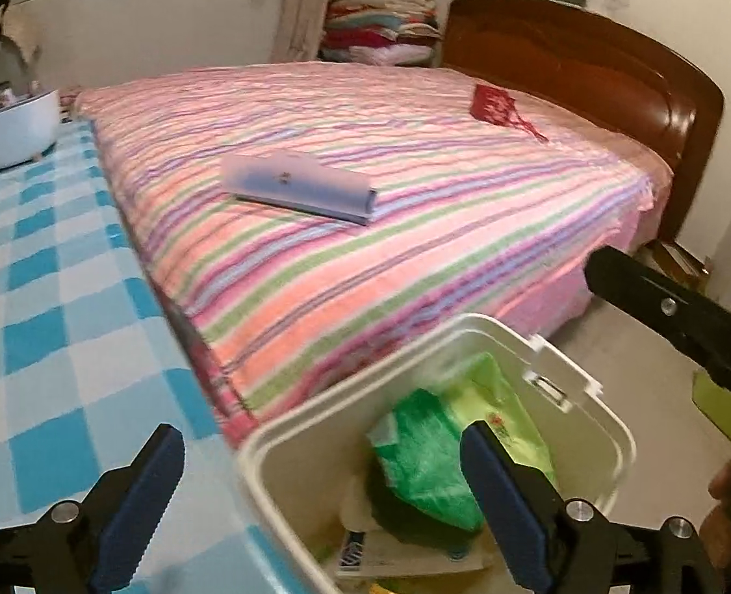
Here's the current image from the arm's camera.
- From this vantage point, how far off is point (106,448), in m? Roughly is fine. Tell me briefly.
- In camera coordinates, point (106,448) has a depth of 0.17 metres.
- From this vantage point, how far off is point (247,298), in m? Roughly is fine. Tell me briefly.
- In camera coordinates, point (247,298) has a depth of 0.30 metres.
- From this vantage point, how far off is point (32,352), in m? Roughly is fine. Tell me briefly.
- In camera coordinates, point (32,352) has a depth of 0.21 metres.
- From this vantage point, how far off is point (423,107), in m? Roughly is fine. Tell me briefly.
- In camera coordinates, point (423,107) has a depth of 0.94 metres.
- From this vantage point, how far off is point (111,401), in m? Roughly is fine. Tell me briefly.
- In camera coordinates, point (111,401) has a depth of 0.19 metres.
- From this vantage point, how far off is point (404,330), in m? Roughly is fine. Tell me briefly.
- In camera coordinates, point (404,330) has a depth of 0.36 metres.
